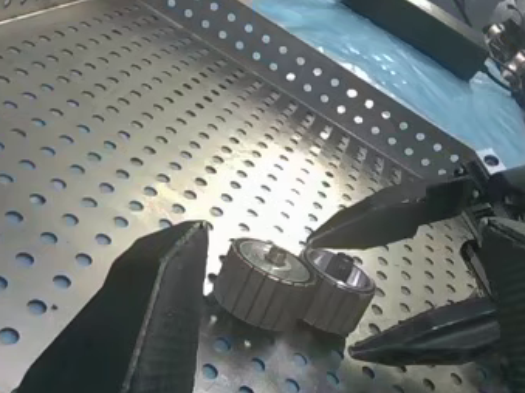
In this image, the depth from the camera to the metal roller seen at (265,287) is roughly 223 millimetres.
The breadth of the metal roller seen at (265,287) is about 36 millimetres.
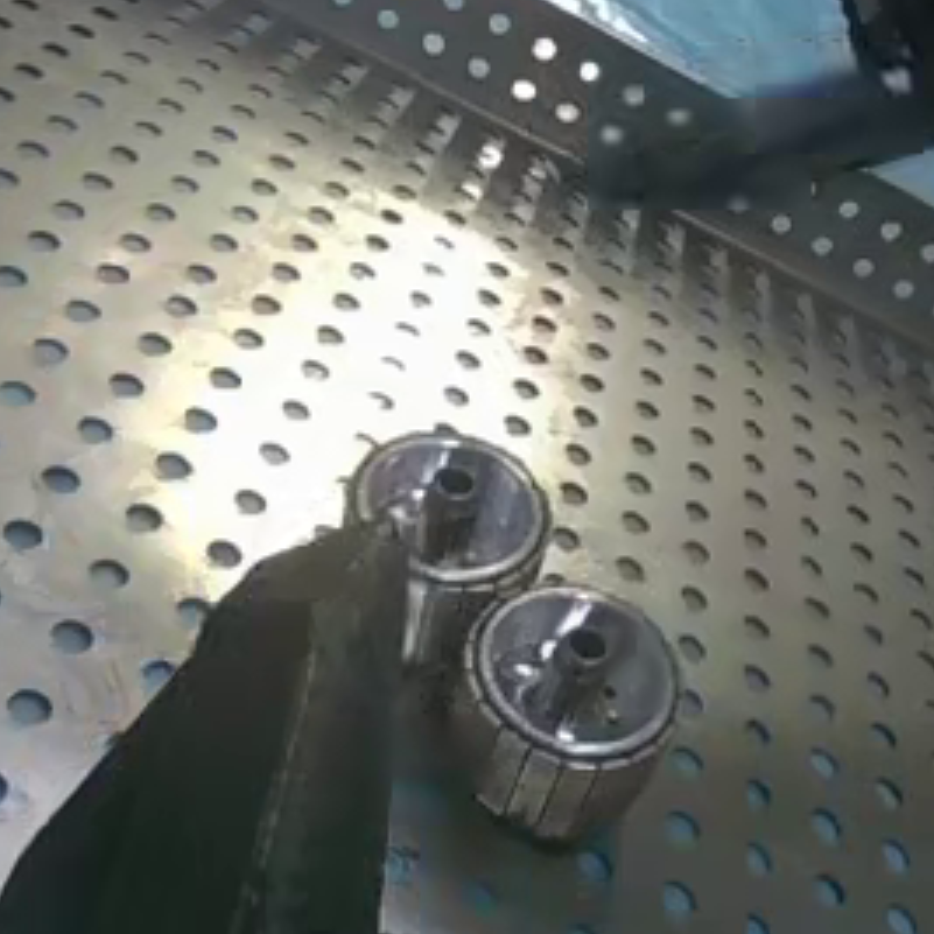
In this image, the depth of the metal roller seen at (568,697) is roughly 213 millimetres.
